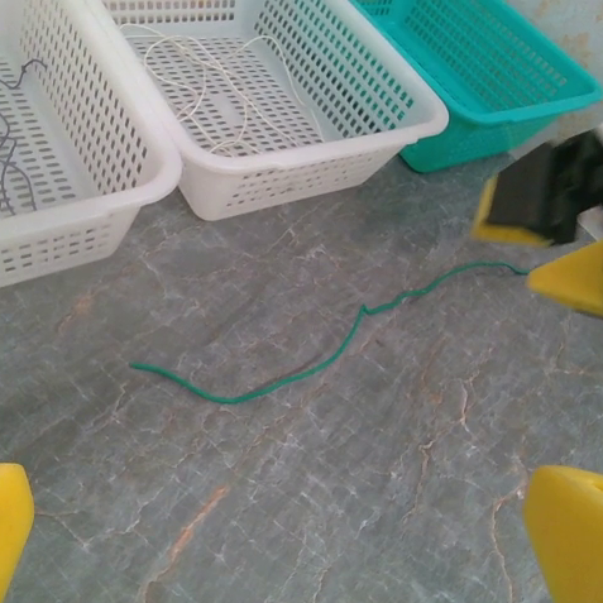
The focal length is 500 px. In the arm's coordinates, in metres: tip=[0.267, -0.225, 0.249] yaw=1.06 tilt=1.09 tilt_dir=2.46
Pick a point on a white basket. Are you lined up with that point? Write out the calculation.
White basket: pixel (97, 161)
Going straight down, the gripper lands at: (158, 595)
Gap right in the image ≈ -0.089 m
Gap up in the image ≈ 0.295 m
Image right, in the arm's axes = (cos(yaw), sin(yaw)) = (cos(1.06), sin(1.06)) = (0.489, 0.872)
Image up, in the arm's axes = (-sin(yaw), cos(yaw)) = (-0.872, 0.489)
Move = gap right * image right + gap up * image up = -0.089 * (0.489, 0.872) + 0.295 * (-0.872, 0.489) = (-0.301, 0.067) m
New position = tip + move = (0.267, -0.225) + (-0.301, 0.067) = (-0.034, -0.158) m
Length of the move = sqrt((-0.301)^2 + 0.067^2) = 0.308 m
Lined up (within 0.02 m)? 0.308 >= 0.02, so no
